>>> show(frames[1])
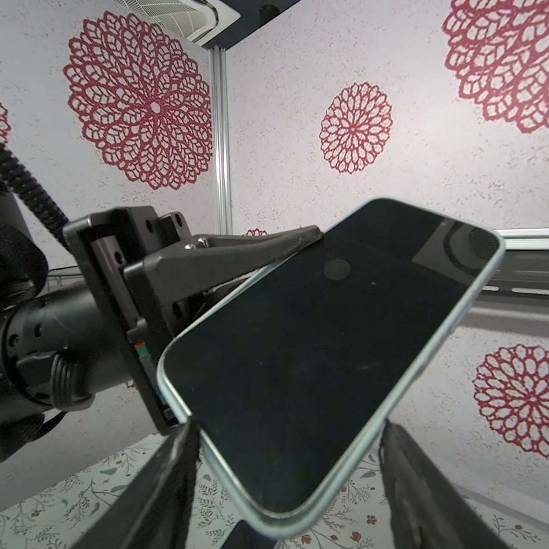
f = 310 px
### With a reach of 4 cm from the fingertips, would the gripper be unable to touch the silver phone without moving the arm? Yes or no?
no

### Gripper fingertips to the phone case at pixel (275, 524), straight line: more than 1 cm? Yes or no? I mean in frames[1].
yes

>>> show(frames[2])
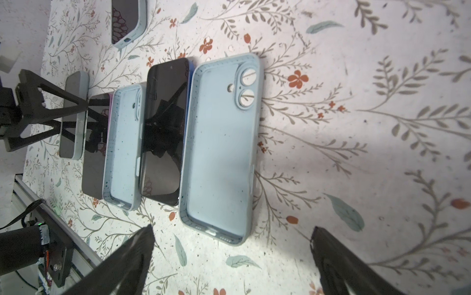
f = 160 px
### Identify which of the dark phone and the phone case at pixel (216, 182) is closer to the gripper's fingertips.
the phone case

